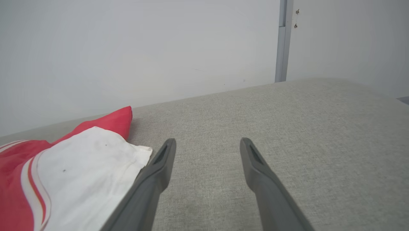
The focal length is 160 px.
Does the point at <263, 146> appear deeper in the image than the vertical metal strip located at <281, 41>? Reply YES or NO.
NO.
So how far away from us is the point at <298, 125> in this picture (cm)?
About 20.6 cm.
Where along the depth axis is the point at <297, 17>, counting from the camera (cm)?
About 44.8 cm.
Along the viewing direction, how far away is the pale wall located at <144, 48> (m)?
About 0.421 m.
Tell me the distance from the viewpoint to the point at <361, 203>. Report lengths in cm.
About 12.0 cm.
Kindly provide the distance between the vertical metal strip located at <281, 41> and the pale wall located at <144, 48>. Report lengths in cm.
About 40.2 cm.
